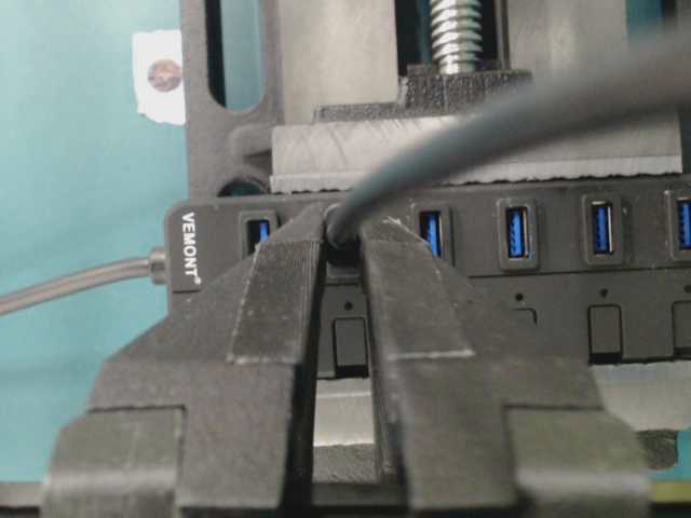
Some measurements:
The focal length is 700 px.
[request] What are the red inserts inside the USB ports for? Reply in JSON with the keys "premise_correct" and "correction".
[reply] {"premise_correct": false, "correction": "The inserts inside the USB ports are blue, not red."}
[request] Estimate the camera's range to point x=106, y=259. Report lengths in cm. A rough figure will do. Return JSON.
[reply] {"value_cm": 23}
[request] Work out how much farther point x=239, y=137 lies from the camera than the fixed hub located at x=561, y=271 does. Report lengths in cm. A rough figure will do. Return JSON.
[reply] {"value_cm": 4}
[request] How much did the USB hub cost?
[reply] I can't tell the hub's price from this photo.
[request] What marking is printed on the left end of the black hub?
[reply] "VEMONT" in white letters
